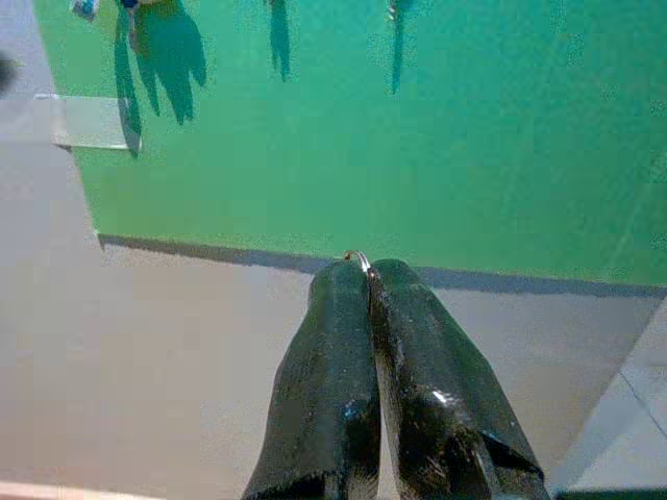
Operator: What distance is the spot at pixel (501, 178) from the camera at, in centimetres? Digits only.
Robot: 34.9
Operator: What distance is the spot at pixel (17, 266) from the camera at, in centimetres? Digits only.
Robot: 44.8
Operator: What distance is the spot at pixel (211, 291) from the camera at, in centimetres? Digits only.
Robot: 43.8
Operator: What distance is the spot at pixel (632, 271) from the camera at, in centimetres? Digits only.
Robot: 38.1
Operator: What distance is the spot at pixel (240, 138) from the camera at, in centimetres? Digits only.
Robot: 35.0
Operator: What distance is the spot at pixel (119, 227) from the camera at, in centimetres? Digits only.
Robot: 40.6
